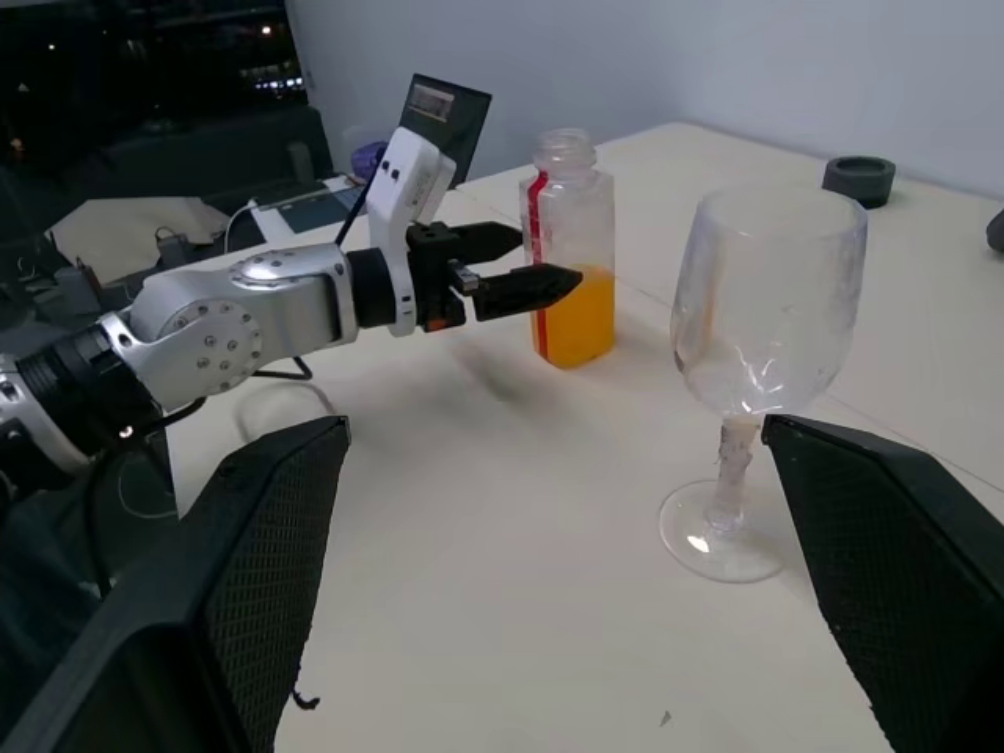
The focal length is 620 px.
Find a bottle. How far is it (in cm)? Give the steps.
Location: (573, 253)
Opposite edges: (567, 130), (567, 367)
Size in pixels = 367 - 130 = 237 px
True size ≈ 15.5 cm
Depth = focal length · true size / size in pixels = 620 · 15.5 / 237 = 40.5 cm
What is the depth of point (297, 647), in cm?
7.8
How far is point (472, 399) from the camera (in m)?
0.416
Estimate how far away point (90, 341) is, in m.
0.302
